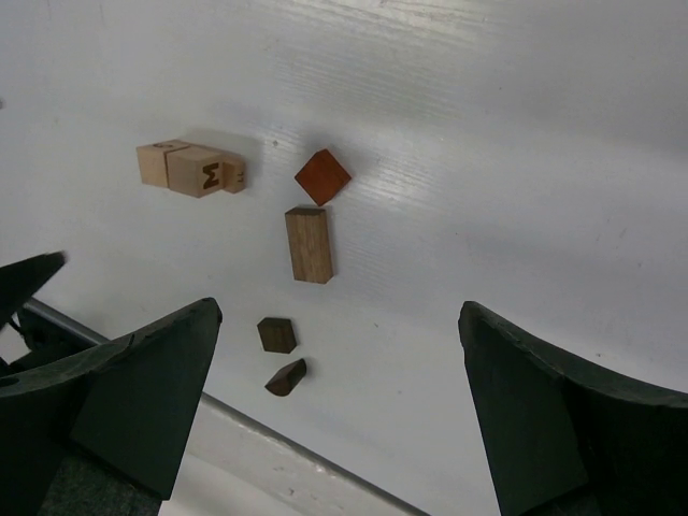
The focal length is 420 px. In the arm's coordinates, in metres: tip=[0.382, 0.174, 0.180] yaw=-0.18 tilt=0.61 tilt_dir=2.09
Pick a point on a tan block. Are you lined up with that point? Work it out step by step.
Tan block: pixel (195, 167)
Where the gripper would land if lowered straight down: (447, 192)
Offset right in the image ≈ -0.179 m
Offset up in the image ≈ 0.011 m
Image right, in the arm's axes = (cos(yaw), sin(yaw)) = (cos(-0.18), sin(-0.18)) = (0.984, -0.179)
Image up, in the arm's axes = (-sin(yaw), cos(yaw)) = (0.179, 0.984)
Move = offset right * image right + offset up * image up = -0.179 * (0.984, -0.179) + 0.011 * (0.179, 0.984) = (-0.174, 0.043) m
New position = tip + move = (0.382, 0.174) + (-0.174, 0.043) = (0.208, 0.217) m
Distance to move = sqrt((-0.174)^2 + 0.043^2) = 0.179 m
Lined up (within 0.02 m)? 0.179 >= 0.02, so no
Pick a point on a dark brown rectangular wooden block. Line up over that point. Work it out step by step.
Dark brown rectangular wooden block: pixel (306, 223)
Where the gripper would land if lowered straight down: (447, 192)
Offset right in the image ≈ -0.103 m
Offset up in the image ≈ -0.032 m
Image right, in the arm's axes = (cos(yaw), sin(yaw)) = (cos(-0.18), sin(-0.18)) = (0.984, -0.179)
Image up, in the arm's axes = (-sin(yaw), cos(yaw)) = (0.179, 0.984)
Move = offset right * image right + offset up * image up = -0.103 * (0.984, -0.179) + (-0.032) * (0.179, 0.984) = (-0.107, -0.013) m
New position = tip + move = (0.382, 0.174) + (-0.107, -0.013) = (0.275, 0.161) m
Distance to move = sqrt((-0.107)^2 + (-0.013)^2) = 0.108 m
Lined up to begin with (within 0.02 m)? 0.108 >= 0.02, so no
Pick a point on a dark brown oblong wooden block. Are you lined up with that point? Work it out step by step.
Dark brown oblong wooden block: pixel (277, 338)
Where the gripper would land if lowered straight down: (447, 192)
Offset right in the image ≈ -0.142 m
Offset up in the image ≈ -0.151 m
Image right, in the arm's axes = (cos(yaw), sin(yaw)) = (cos(-0.18), sin(-0.18)) = (0.984, -0.179)
Image up, in the arm's axes = (-sin(yaw), cos(yaw)) = (0.179, 0.984)
Move = offset right * image right + offset up * image up = -0.142 * (0.984, -0.179) + (-0.151) * (0.179, 0.984) = (-0.167, -0.123) m
New position = tip + move = (0.382, 0.174) + (-0.167, -0.123) = (0.215, 0.051) m
Distance to move = sqrt((-0.167)^2 + (-0.123)^2) = 0.207 m
Lined up (within 0.02 m)? 0.207 >= 0.02, so no
